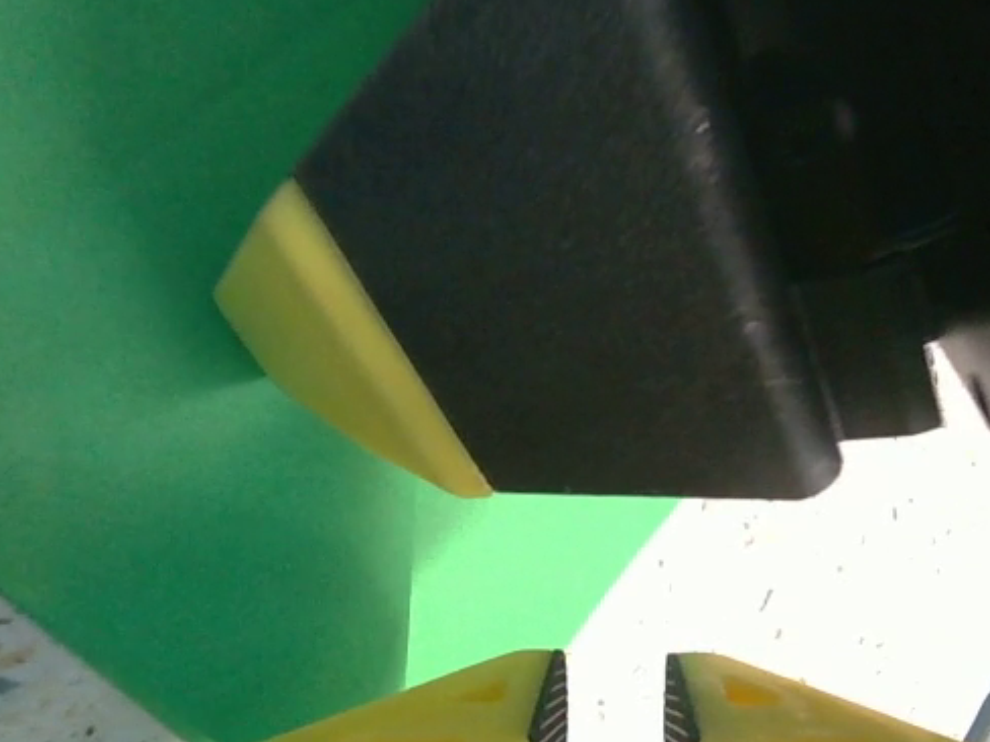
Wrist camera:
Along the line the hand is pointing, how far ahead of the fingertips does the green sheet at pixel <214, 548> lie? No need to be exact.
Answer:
1cm ahead.
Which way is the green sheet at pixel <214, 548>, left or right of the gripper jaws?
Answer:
Left, as far as I can tell.
